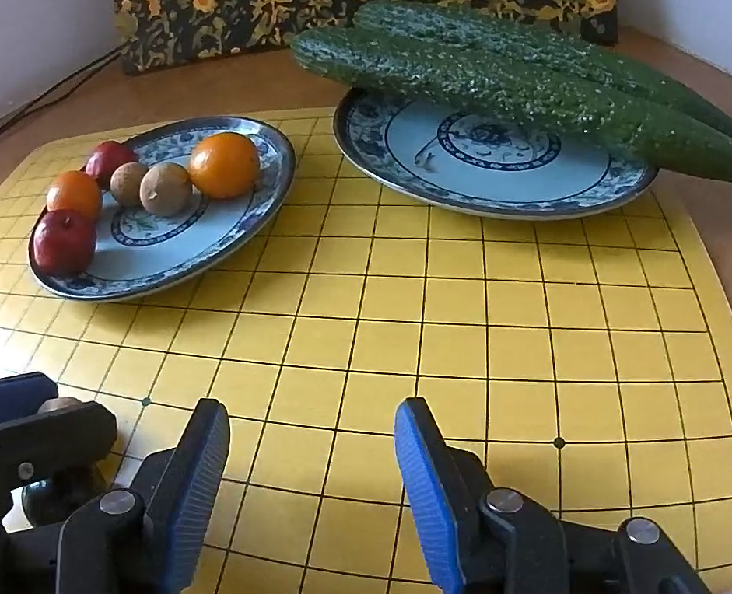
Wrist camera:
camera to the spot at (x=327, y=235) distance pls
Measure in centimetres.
21.0 cm
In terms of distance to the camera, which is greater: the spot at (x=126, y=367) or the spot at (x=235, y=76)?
The spot at (x=235, y=76)
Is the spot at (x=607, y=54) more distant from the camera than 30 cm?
No
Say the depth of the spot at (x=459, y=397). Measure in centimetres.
15.3 cm
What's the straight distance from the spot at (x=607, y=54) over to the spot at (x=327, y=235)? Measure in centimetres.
17.6 cm
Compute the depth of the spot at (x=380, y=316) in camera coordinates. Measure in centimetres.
17.7 cm
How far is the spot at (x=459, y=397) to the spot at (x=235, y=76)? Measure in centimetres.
33.7 cm
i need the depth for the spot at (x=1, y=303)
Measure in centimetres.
20.2 cm
